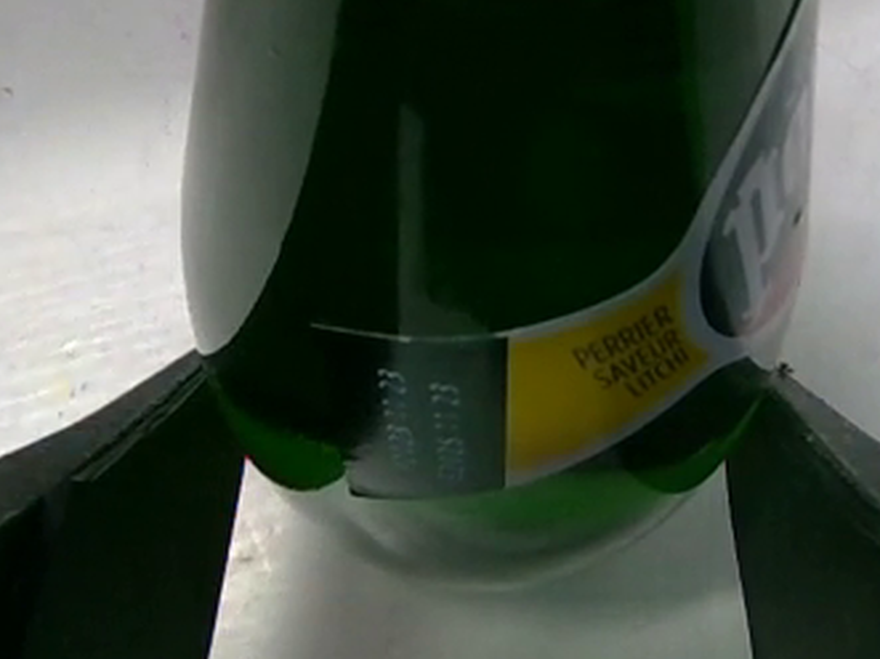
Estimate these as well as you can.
The Perrier bottle located at (551, 322): nearer than 3 centimeters to the end effector's fingertips?
=> nope
